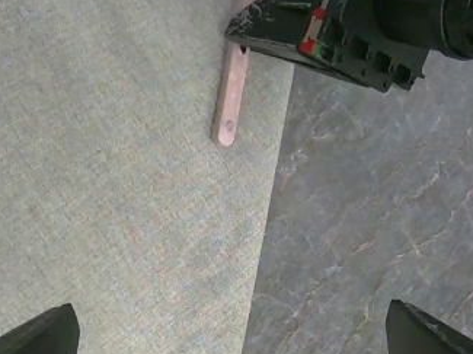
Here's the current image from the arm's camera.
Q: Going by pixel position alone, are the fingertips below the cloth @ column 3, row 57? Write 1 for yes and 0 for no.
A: 1
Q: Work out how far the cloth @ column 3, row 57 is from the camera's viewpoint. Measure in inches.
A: roughly 11.2in
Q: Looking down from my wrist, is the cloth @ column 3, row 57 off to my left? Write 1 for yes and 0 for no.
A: 1
